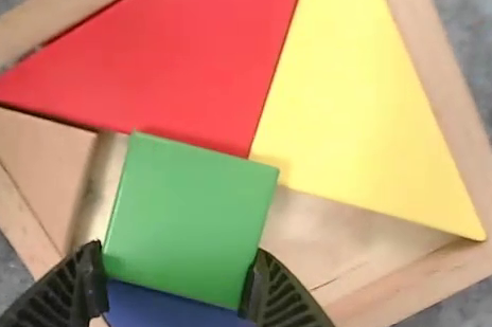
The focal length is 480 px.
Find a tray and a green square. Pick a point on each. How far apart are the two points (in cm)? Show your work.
Tray: pixel (41, 32), depth ≈ 11.9 cm
Green square: pixel (189, 217), depth ≈ 11.6 cm
Offset across the image ≈ 5.9 cm
Depth offset = 11.9 − 11.6 = 0.3 cm
Distance = √(offset across the image² + depth offset²) = √(5.9² + 0.3²) = 5.9 cm
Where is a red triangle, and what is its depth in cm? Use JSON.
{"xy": [170, 51], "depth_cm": 11.8}
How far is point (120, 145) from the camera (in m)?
0.129
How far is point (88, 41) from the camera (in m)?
0.118
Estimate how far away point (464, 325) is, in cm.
14.6
